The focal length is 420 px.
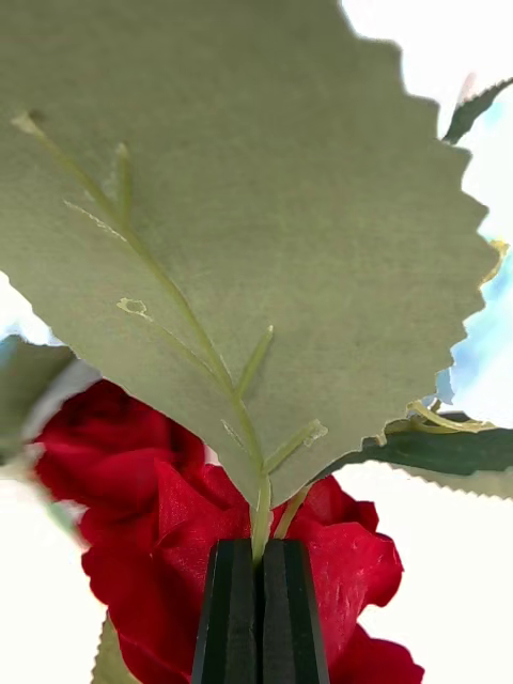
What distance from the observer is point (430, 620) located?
22.0cm

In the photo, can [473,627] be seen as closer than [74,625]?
Yes

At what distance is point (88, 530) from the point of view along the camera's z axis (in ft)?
0.646

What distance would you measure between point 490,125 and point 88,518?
26.5 centimetres

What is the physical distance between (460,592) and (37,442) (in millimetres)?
226

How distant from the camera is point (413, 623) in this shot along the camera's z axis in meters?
0.222

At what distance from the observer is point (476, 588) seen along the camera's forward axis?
0.214m

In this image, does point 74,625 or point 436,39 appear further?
point 74,625

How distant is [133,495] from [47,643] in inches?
6.89

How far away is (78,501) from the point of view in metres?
0.187

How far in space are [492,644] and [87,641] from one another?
241 mm

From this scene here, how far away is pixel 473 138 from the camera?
0.196 m

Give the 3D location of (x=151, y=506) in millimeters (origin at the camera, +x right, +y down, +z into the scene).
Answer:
(-48, 78, 202)

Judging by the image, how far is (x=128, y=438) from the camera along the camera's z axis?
0.189 metres

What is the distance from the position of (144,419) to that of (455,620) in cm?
19.2

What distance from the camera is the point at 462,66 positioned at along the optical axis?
0.638 ft

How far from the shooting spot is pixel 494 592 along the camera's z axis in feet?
0.696

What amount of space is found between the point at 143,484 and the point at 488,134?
230 mm

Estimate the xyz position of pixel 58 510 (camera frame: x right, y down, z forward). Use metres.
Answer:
(-0.124, 0.107, 0.268)

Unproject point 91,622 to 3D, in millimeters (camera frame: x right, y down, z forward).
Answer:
(-103, 181, 269)
